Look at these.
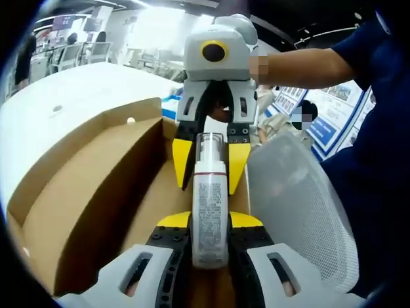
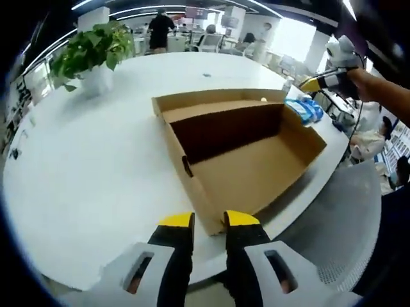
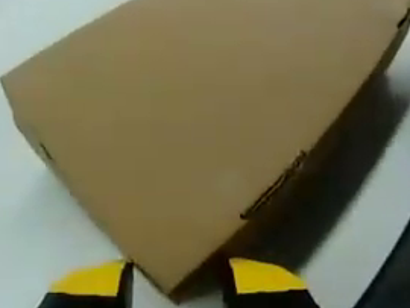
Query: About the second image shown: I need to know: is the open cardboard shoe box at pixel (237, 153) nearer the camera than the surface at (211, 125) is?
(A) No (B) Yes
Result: A
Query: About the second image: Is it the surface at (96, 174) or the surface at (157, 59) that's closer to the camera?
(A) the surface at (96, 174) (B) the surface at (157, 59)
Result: A
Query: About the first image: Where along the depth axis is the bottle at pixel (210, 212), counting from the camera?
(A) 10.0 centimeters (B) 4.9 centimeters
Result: A
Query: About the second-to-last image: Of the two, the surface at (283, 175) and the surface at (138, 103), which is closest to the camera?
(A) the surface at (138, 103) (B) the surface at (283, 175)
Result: B
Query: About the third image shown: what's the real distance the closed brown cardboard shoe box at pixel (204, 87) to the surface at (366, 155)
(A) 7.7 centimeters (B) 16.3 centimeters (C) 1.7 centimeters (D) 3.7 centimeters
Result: B
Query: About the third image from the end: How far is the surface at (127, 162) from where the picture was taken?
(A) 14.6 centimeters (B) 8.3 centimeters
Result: A
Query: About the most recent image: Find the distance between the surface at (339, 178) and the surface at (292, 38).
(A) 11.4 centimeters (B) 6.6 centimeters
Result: A
